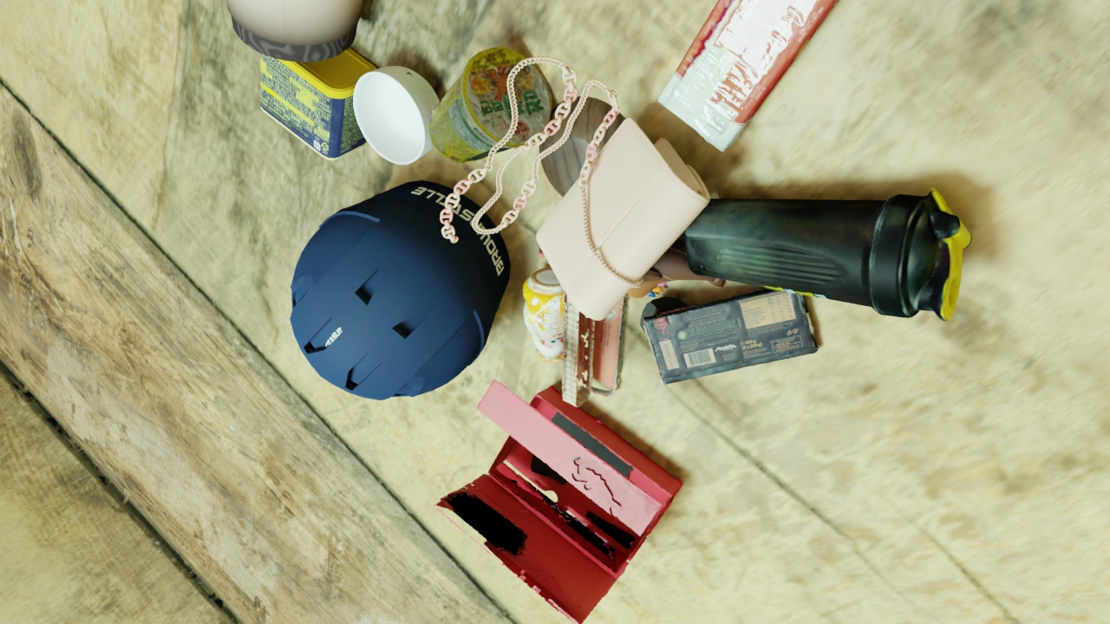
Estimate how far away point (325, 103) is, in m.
0.896
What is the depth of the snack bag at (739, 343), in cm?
76.3
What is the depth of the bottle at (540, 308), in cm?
90.2
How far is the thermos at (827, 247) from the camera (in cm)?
66.2
